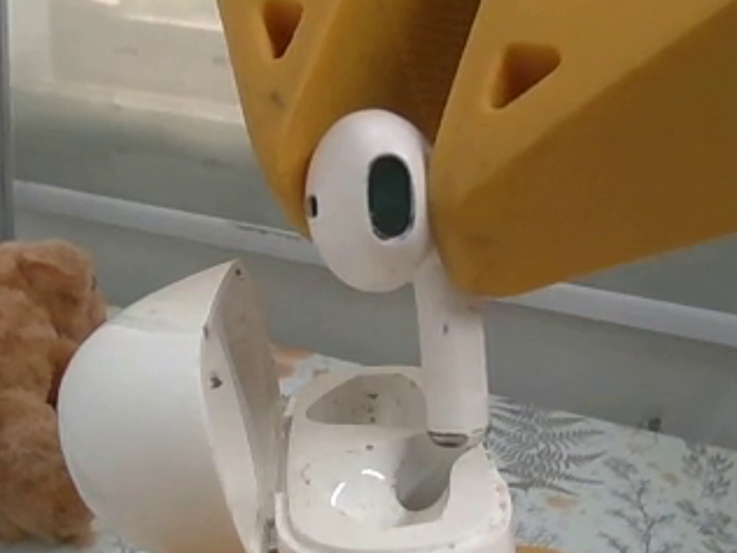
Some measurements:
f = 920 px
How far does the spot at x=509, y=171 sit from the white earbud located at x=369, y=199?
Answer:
Just about 1.2 centimetres.
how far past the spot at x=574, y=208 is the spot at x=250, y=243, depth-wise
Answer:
Estimated 81.9 centimetres.
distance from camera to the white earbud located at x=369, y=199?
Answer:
Roughly 7.6 centimetres.
